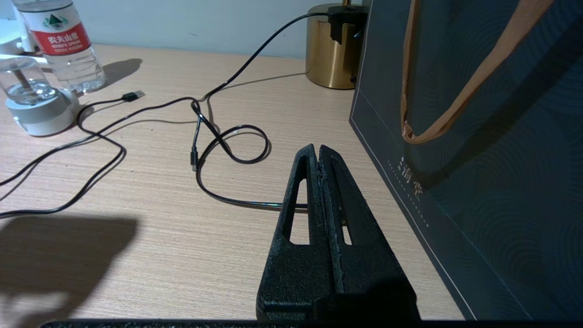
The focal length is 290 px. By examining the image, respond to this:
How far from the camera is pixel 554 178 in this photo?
0.473ft

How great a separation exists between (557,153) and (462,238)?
9.6 centimetres

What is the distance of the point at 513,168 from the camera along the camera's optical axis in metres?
0.166

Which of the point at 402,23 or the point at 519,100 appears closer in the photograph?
the point at 519,100

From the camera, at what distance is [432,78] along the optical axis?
21.5 centimetres

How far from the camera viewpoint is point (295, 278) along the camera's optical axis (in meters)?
0.072

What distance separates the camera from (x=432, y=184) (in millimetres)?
242

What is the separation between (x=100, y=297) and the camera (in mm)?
226

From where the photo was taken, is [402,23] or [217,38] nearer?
[402,23]

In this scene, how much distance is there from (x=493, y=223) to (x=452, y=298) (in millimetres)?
87

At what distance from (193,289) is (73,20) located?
40.4cm

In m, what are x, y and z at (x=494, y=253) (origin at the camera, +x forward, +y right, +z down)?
(0.188, 0.130, 0.055)

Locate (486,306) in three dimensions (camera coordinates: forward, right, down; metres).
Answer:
(0.204, 0.135, 0.097)

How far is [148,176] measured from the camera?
1.060 feet

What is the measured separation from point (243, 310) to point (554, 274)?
0.193 metres

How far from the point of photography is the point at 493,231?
187 millimetres

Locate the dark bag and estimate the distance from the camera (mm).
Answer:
[478,159], 190 mm

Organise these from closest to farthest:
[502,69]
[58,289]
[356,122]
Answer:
[502,69] < [58,289] < [356,122]
